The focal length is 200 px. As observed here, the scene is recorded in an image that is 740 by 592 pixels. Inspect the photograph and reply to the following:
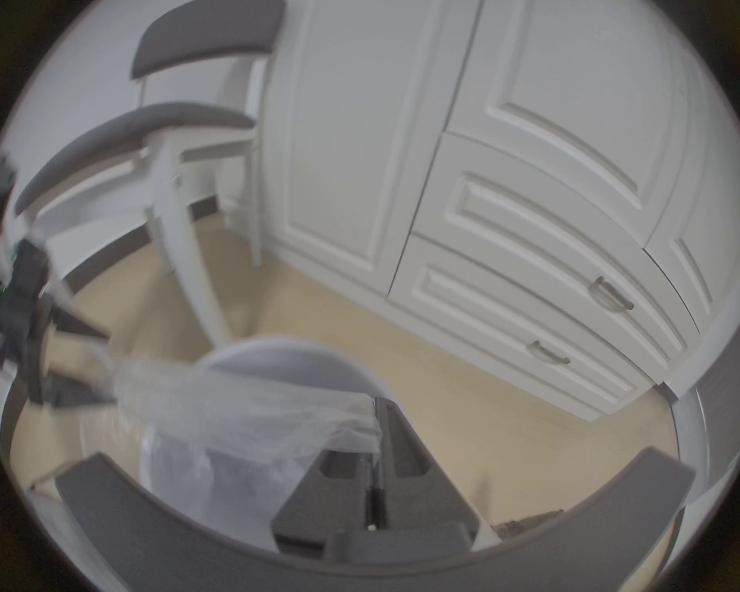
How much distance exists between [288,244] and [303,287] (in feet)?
0.48

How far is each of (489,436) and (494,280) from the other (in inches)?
13.55

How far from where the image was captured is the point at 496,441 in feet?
1.11

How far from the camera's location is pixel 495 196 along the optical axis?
0.855 feet

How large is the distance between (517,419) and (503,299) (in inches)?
12.74

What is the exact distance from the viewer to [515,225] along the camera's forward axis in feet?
0.87

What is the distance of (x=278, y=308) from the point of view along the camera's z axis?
0.51 meters

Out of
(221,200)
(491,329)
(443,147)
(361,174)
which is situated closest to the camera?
(443,147)

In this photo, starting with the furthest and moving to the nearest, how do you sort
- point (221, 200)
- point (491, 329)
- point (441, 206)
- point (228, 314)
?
point (221, 200), point (228, 314), point (491, 329), point (441, 206)

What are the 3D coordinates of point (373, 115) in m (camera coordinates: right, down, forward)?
(0.006, -0.319, 0.276)

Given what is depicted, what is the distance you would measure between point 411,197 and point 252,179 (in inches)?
15.68

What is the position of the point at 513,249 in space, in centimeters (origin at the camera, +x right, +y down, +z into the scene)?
(24.0, -7.9, 28.6)

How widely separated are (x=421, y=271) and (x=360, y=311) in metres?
0.22

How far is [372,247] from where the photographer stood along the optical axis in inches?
17.15

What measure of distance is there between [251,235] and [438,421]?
0.68 metres

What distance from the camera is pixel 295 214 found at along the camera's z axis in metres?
0.49

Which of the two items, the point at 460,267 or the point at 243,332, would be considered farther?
the point at 243,332

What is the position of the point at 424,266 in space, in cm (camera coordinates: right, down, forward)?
(11.0, -6.2, 39.6)

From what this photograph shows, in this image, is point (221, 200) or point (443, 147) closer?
point (443, 147)

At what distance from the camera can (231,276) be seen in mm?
548

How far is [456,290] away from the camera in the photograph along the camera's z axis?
1.277 ft

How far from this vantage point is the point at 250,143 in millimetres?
349

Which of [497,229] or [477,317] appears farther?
[477,317]
